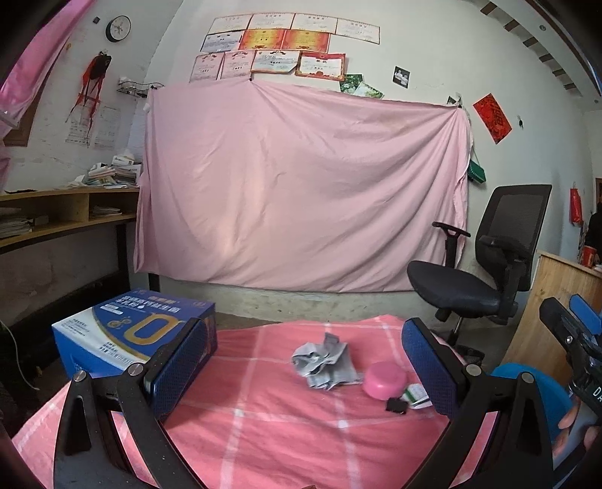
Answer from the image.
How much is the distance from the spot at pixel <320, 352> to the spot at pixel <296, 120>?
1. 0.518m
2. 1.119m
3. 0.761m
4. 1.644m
2
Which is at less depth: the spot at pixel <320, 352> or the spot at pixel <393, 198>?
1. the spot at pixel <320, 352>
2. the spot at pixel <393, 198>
1
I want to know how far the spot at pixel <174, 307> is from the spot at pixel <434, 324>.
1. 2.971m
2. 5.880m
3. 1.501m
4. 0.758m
3
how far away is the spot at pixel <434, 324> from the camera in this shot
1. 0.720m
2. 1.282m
2
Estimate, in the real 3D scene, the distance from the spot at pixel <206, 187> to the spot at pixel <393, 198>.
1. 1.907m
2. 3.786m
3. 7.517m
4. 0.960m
4
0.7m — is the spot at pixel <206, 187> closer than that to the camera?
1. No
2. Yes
1
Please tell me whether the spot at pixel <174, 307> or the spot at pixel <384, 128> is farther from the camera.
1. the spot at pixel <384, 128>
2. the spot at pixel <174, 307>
1
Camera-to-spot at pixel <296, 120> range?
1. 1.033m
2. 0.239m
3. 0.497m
1
